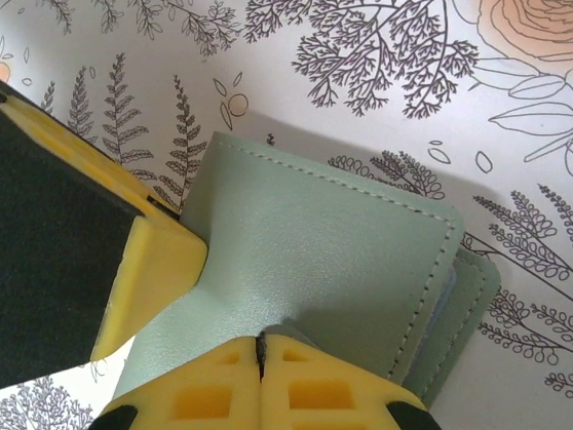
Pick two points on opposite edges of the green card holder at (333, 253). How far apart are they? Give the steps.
Physical size: about 6.9 cm
Edge pixels: (202, 273), (457, 356)
Size in the image = sqrt((457 - 202)^2 + (356 - 273)^2) = 268 px
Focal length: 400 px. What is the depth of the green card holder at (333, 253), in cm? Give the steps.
Depth = focal length * physical size / size in the image = 400 * 6.9 / 268 = 10.3 cm
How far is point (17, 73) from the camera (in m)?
0.176
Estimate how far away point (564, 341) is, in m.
0.089
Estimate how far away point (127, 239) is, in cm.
8.2
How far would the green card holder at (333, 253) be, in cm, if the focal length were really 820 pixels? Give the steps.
Depth = focal length * physical size / size in the image = 820 * 6.9 / 268 = 21.1 cm
